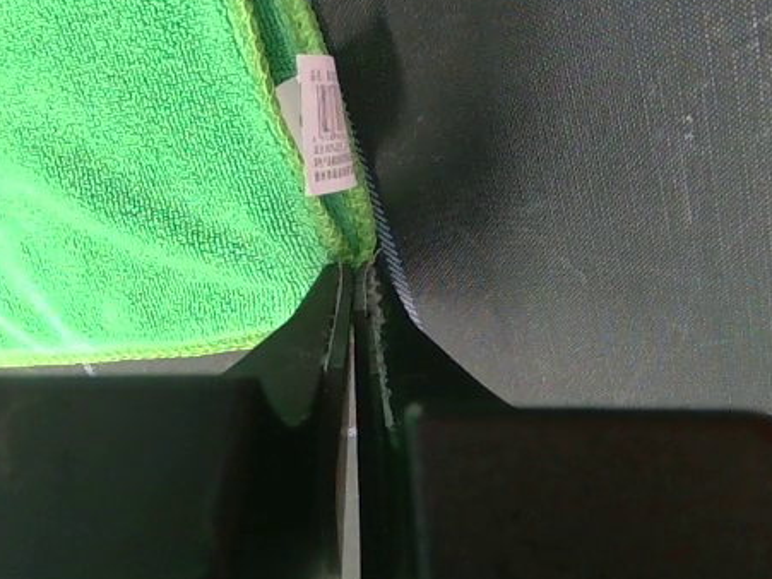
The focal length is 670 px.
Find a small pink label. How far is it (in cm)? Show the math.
Position in the image: (326, 146)
Edge pixels: (314, 55), (332, 192)
Size in pixels = √((332 − 314)² + (192 − 55)²) = 138 px
Physical size ≈ 2.6 cm
Distance = focal length × physical size / size in pixels = 670 × 2.6 / 138 = 12.6 cm
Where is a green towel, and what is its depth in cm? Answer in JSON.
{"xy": [64, 11], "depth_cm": 13.7}
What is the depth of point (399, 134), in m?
0.134
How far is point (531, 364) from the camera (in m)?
0.150
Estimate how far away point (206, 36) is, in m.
0.132
